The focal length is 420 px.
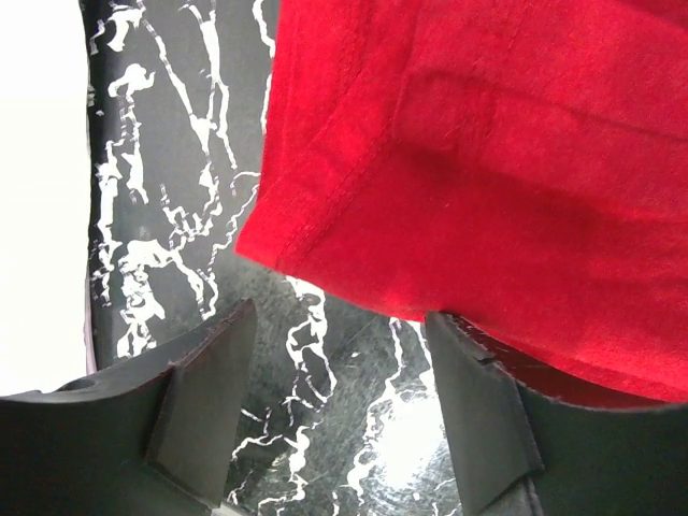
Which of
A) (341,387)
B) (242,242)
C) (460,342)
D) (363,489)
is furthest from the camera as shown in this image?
(363,489)

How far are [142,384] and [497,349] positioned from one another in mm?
78

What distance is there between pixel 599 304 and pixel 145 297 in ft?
0.654

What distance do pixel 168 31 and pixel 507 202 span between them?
138 mm

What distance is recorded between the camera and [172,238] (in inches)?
7.59

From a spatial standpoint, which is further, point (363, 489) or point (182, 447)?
point (363, 489)

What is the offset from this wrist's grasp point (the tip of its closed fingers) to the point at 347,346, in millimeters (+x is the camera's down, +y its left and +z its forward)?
(18, -3, 37)

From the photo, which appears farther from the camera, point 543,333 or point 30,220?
point 30,220

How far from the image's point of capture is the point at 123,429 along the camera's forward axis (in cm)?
6.2

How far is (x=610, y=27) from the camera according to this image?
0.098 m

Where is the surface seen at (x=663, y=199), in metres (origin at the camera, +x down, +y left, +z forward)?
(-0.016, -0.081, 0.105)

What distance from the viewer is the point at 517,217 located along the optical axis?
13.1cm

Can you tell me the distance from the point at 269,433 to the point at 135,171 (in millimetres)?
148

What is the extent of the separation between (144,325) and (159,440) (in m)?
0.165

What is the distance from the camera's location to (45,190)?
0.660 ft

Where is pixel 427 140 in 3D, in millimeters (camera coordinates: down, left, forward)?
(-35, -23, 120)

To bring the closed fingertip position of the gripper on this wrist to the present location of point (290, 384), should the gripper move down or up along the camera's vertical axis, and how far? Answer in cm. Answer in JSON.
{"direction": "down", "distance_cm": 4.1}

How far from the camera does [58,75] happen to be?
0.171 meters

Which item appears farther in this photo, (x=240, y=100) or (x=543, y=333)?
(x=240, y=100)

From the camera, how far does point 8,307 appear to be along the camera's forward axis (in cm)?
24.7

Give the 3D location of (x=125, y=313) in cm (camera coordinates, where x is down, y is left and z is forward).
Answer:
(2.7, 11.8, 22.2)

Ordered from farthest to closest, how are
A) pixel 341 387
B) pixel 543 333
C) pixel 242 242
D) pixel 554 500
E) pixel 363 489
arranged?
pixel 363 489 → pixel 341 387 → pixel 242 242 → pixel 543 333 → pixel 554 500

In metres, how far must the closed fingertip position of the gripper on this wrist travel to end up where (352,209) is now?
0.038

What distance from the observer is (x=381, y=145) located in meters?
0.137

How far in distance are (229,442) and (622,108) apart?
136 mm

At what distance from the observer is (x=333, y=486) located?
0.225 metres

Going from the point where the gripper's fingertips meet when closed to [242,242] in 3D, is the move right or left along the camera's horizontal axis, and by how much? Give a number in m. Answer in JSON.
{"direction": "left", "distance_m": 0.036}
